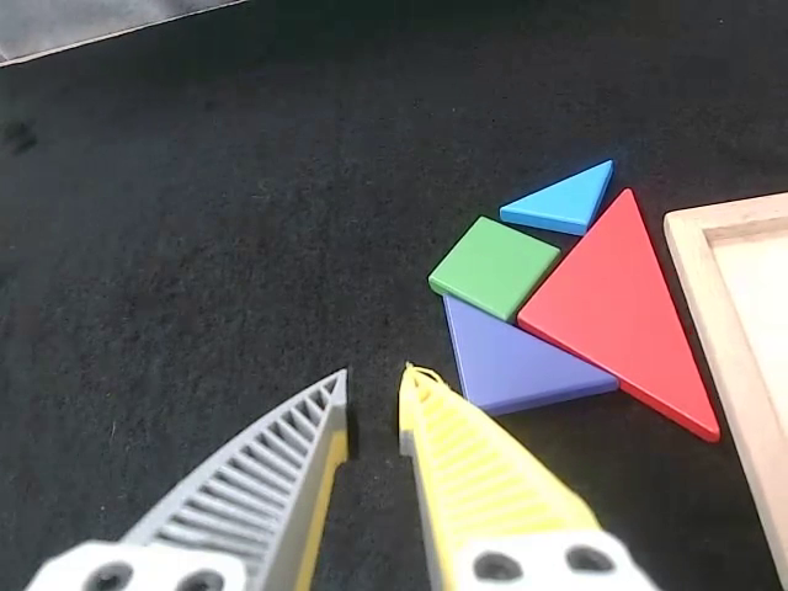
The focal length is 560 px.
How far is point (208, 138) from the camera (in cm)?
31.0
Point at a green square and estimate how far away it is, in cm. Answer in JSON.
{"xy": [495, 267], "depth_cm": 20.4}
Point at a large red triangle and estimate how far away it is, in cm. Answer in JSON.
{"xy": [616, 313], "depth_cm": 18.5}
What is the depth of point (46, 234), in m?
0.30
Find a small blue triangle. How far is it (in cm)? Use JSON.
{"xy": [564, 201], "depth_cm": 21.6}
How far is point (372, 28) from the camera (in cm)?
32.7
